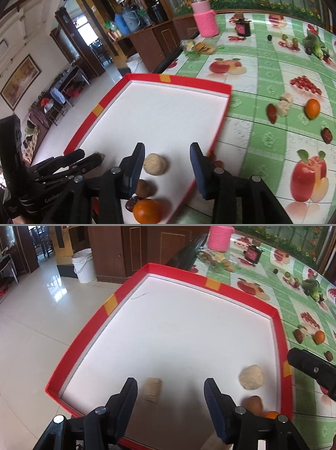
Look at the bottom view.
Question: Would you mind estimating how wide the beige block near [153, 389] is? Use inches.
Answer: 0.7 in.

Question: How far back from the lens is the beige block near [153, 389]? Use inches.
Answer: 5.5 in.

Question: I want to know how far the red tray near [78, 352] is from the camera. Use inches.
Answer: 5.9 in.

